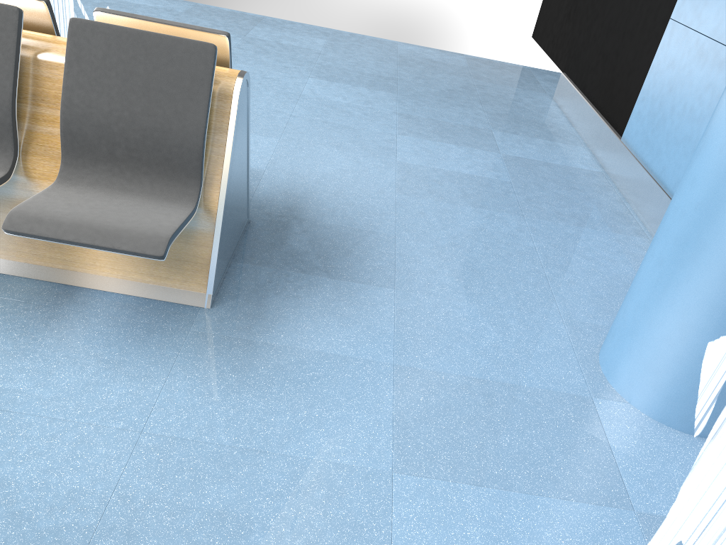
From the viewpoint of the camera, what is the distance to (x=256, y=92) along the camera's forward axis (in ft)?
15.1

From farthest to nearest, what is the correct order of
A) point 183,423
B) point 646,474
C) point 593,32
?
point 593,32 > point 646,474 > point 183,423

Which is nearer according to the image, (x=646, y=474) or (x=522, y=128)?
(x=646, y=474)

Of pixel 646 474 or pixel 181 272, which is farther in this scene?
pixel 181 272

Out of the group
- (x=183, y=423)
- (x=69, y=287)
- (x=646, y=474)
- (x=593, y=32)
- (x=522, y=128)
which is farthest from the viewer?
(x=593, y=32)

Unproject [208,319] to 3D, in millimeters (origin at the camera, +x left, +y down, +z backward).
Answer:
(566, 172, -2298)

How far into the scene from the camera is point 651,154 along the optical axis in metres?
3.87

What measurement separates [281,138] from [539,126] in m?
2.31

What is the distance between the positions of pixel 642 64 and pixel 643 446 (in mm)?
3884

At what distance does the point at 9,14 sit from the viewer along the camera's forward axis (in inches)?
81.8

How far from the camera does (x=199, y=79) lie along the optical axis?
6.96 feet

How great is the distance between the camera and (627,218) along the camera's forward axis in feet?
12.5

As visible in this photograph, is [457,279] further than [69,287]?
Yes

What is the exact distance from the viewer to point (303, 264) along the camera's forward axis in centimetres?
273

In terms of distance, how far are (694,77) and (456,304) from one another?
6.86 feet

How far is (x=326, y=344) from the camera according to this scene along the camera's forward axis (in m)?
2.30

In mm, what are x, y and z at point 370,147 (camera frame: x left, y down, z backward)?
(-48, -802, -4050)

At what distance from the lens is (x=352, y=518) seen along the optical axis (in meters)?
1.69

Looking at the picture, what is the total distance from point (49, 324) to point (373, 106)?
10.7 feet

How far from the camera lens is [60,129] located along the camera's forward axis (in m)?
2.16

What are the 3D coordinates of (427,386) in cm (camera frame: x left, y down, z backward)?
(-23, 40, -220)

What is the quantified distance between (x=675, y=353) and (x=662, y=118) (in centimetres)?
221

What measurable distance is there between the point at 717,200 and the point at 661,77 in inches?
92.5
